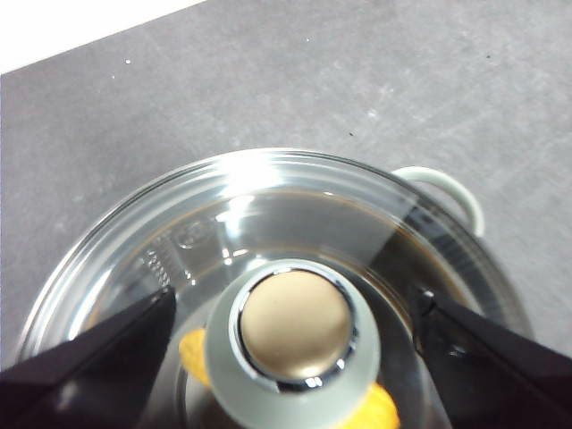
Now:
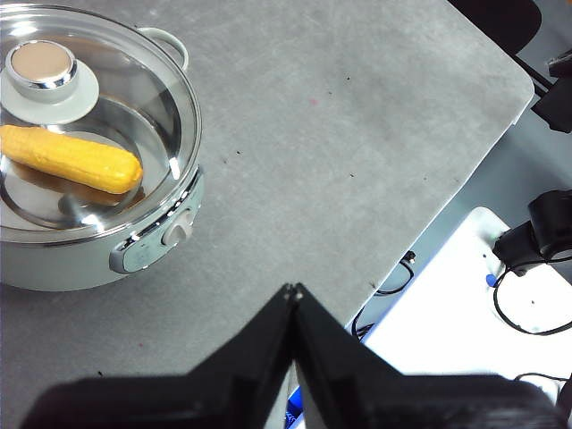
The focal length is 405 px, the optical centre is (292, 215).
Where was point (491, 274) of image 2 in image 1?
out of view
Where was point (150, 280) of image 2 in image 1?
out of view
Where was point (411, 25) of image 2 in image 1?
out of view
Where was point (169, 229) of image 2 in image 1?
out of view
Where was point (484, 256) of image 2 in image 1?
out of view
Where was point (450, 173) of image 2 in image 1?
out of view
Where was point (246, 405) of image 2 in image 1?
on the gripper
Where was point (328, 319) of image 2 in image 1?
on the gripper
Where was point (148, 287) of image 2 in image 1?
out of view
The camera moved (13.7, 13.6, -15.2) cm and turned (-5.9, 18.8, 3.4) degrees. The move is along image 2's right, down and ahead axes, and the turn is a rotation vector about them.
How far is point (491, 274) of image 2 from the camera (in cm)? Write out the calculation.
Same point in image 1: out of view, so can't triangulate
Depth by eye ≈ 56.7 cm
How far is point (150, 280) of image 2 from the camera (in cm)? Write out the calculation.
Same point in image 1: out of view, so can't triangulate
Depth by eye ≈ 43.9 cm
